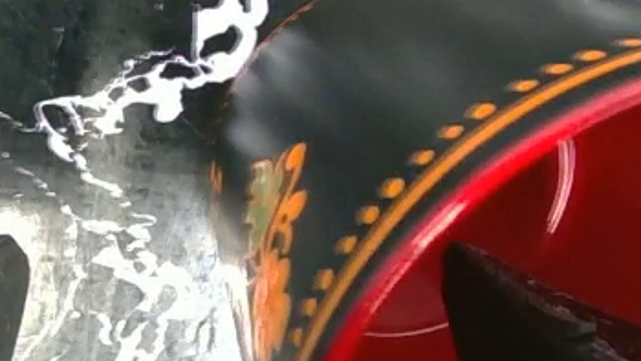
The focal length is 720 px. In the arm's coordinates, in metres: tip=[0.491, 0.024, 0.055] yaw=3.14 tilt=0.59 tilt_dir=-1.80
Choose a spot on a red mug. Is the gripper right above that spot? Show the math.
Red mug: at (629, 153)
Going straight down, the gripper lands at: (237, 251)
Gap right in the image ~ 0.091 m
Gap up in the image ~ 0.017 m
Image right, in the arm's axes = (cos(yaw), sin(yaw)) = (cos(3.14), sin(3.14)) = (-1.000, 0.002)
Image up, in the arm's axes = (-sin(yaw), cos(yaw)) = (-0.002, -1.000)
Move = gap right * image right + gap up * image up = 0.091 * (-1.000, 0.002) + 0.017 * (-0.002, -1.000) = (-0.091, -0.017) m
Goal = tip + move = (0.491, 0.024) + (-0.091, -0.017) = (0.400, 0.007) m
Length of the move = sqrt((-0.091)**2 + (-0.017)**2) = 0.093 m
Lined up (within 0.02 m)? 0.093 >= 0.02, so no
